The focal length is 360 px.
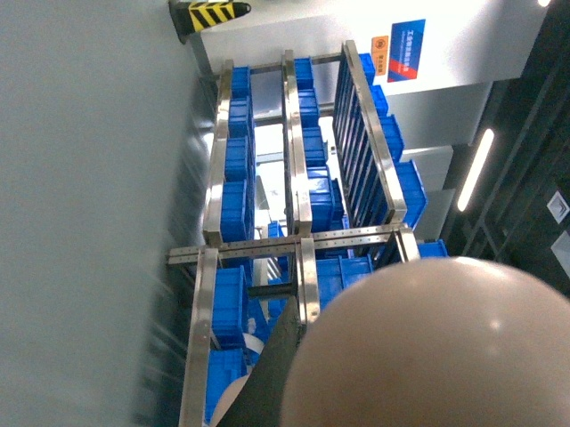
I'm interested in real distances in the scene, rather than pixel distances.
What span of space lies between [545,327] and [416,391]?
0.029m

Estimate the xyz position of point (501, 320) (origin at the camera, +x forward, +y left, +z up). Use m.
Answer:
(0.071, -0.041, -0.020)

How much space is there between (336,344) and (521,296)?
0.133 feet

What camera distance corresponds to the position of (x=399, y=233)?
199.0 centimetres

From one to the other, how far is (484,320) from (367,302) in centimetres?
2.4

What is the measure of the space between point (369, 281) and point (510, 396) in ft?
0.118

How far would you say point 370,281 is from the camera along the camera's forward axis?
0.288 feet

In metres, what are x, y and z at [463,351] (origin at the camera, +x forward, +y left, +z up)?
(0.069, -0.033, -0.025)

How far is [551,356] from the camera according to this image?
6.7 cm

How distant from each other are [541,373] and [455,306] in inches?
0.71

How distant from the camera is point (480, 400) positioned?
64mm

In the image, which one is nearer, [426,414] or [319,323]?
[426,414]

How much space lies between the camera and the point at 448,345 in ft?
0.228

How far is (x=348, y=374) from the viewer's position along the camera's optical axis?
0.072 m

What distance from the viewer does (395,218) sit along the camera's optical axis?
6.890 ft

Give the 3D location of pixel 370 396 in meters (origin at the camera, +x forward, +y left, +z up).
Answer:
(0.068, -0.014, -0.033)

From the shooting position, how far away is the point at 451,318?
7.3 cm

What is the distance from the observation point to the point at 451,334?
2.80 inches
